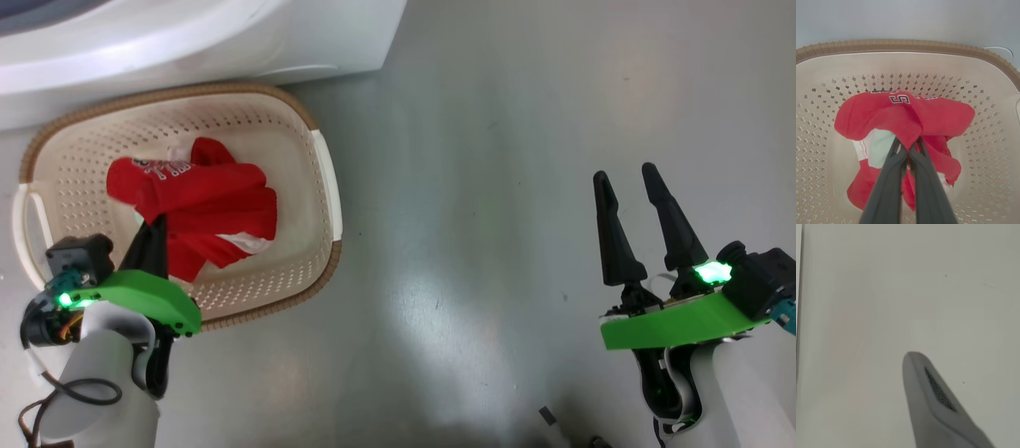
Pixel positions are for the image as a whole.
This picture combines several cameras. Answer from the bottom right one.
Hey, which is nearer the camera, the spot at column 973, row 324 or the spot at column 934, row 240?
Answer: the spot at column 973, row 324
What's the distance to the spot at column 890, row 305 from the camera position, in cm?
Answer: 49.9 cm
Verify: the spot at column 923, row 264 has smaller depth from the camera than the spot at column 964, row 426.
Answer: no
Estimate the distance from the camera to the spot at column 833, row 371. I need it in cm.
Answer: 44.6 cm
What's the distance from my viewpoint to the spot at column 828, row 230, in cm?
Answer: 61.1 cm
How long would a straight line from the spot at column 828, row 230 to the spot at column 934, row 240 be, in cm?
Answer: 18.7 cm
